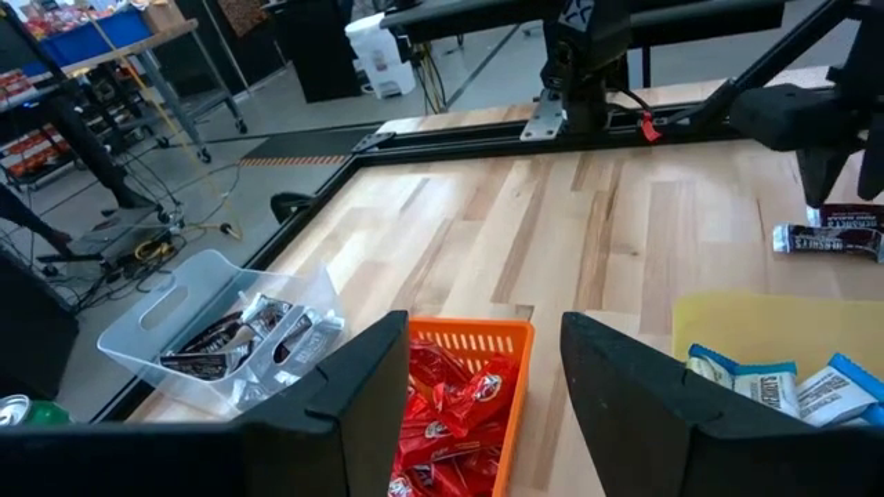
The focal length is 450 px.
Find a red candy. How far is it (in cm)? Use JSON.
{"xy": [467, 406], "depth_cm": 28.1}
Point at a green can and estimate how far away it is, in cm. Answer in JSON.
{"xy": [22, 412], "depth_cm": 28.3}
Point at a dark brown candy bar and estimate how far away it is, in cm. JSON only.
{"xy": [796, 239], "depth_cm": 36.1}
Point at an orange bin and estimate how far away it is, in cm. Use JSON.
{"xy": [477, 338], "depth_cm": 33.0}
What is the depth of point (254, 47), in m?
5.422
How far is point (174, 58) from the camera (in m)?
4.091
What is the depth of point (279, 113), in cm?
467.1
